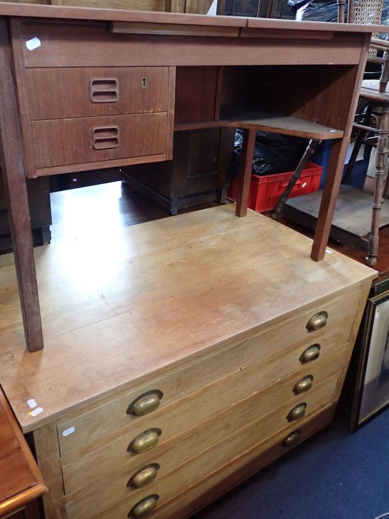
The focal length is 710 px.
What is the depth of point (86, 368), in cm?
206.5
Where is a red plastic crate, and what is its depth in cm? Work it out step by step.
Location: (277, 187)
Endpoints: (229, 199), (321, 176)
Apparent span = sqrt((321 - 229)^2 + (199 - 176)^2) = 95 px
Physical span ≈ 42.7 cm
Depth = focal length * physical span / apparent span = 710 * 42.7 / 95 = 319.1 cm
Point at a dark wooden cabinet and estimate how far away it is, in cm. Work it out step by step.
Location: (187, 170)
Endpoints: (142, 193), (232, 147)
Apparent span = sqrt((232 - 142)^2 + (193 - 147)^2) = 101 px
Physical span ≈ 41.8 cm
Depth = focal length * physical span / apparent span = 710 * 41.8 / 101 = 293.8 cm
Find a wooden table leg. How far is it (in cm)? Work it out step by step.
Location: (329, 199)
Endpoints: (316, 260), (344, 138)
Apparent span = sqrt((344 - 316)^2 + (260 - 138)^2) = 125 px
Physical span ≈ 45.0 cm
Depth = focal length * physical span / apparent span = 710 * 45.0 / 125 = 255.6 cm
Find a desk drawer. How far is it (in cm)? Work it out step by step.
Location: (212, 371)
Endpoints: (59, 441), (355, 309)
Apparent span = sqrt((355 - 59)^2 + (441 - 309)^2) = 324 px
Physical span ≈ 101.8 cm
Depth = focal length * physical span / apparent span = 710 * 101.8 / 324 = 223.1 cm
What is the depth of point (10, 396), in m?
1.976
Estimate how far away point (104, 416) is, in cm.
204.0
